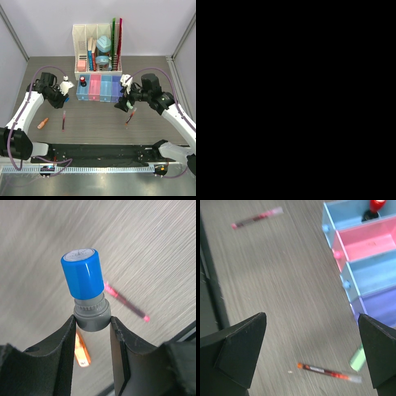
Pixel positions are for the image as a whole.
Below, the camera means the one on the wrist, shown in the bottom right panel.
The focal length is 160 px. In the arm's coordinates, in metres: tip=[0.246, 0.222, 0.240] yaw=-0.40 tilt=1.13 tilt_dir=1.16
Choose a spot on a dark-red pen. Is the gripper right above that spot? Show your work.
Dark-red pen: at (328, 372)
Spot straight below the gripper: (310, 330)
Gap right in the picture: about 0.042 m
Gap up in the picture: about -0.091 m
Picture right, in the arm's axes = (cos(yaw), sin(yaw)) = (cos(-0.40), sin(-0.40)) = (0.921, -0.389)
Picture up, in the arm's axes = (-sin(yaw), cos(yaw)) = (0.389, 0.921)
Move = gap right * picture right + gap up * picture up = 0.042 * (0.921, -0.389) + (-0.091) * (0.389, 0.921) = (0.003, -0.100) m
Goal = tip + move = (0.246, 0.222) + (0.003, -0.100) = (0.249, 0.122) m
Length of the move = sqrt(0.003^2 + (-0.100)^2) = 0.100 m
Lined up (within 0.02 m)? 0.100 >= 0.02, so no
